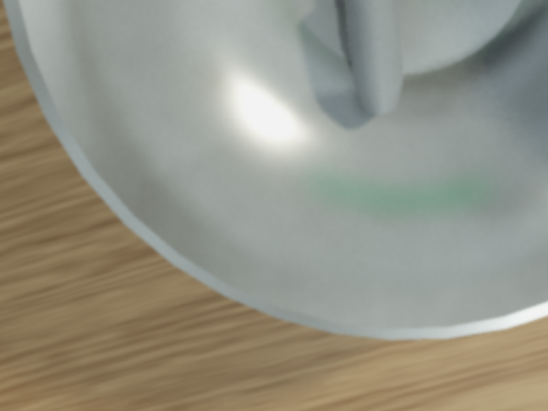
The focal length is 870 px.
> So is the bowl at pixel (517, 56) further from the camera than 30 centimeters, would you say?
no
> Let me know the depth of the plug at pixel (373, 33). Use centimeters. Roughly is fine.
21 centimeters
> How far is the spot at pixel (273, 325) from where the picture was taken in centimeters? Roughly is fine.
27 centimeters
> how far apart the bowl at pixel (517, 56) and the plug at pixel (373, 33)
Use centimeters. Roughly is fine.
4 centimeters
